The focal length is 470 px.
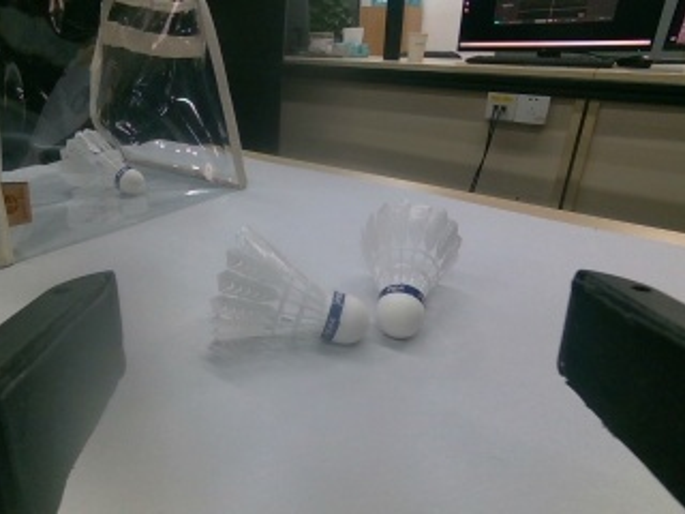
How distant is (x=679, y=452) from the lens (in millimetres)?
69

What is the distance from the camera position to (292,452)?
181 millimetres

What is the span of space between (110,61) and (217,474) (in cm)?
33.2

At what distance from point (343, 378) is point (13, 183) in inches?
10.42

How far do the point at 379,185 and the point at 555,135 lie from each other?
929 mm

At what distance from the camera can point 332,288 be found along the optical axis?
0.304 m

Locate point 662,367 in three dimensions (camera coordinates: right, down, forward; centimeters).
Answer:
(4.5, 1.6, 7.0)

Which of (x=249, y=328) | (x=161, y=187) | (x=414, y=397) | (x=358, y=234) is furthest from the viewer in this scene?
(x=161, y=187)

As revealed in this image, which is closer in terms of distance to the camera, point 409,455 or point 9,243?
point 409,455

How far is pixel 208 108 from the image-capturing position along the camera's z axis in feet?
1.456

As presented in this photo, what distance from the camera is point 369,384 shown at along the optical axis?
8.71 inches

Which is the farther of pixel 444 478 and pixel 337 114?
pixel 337 114

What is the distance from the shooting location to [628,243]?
0.399m

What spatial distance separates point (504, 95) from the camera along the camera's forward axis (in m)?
1.276

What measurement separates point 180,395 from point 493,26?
1596mm

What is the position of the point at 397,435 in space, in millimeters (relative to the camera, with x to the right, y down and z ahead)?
(22, 73, 193)

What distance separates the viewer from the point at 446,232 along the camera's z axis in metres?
0.284

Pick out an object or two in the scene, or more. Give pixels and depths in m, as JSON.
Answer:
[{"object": "bag", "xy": [48, 118], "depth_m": 0.325}]
